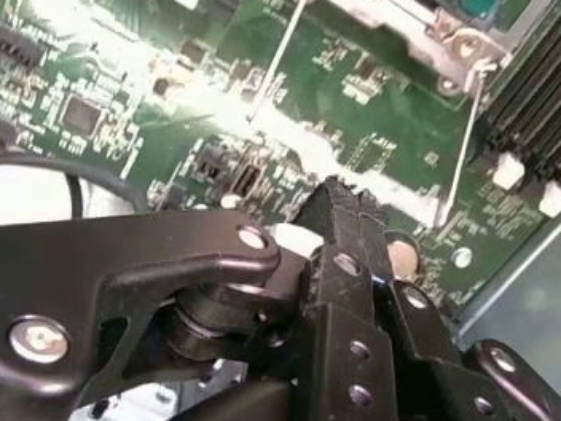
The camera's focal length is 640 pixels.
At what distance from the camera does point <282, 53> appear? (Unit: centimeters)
20.7

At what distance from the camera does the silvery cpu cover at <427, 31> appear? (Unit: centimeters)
19.5

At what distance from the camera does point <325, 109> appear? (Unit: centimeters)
21.5

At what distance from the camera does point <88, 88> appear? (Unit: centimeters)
21.4

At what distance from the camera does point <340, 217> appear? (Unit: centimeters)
14.6

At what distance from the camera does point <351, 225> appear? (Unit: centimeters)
14.6

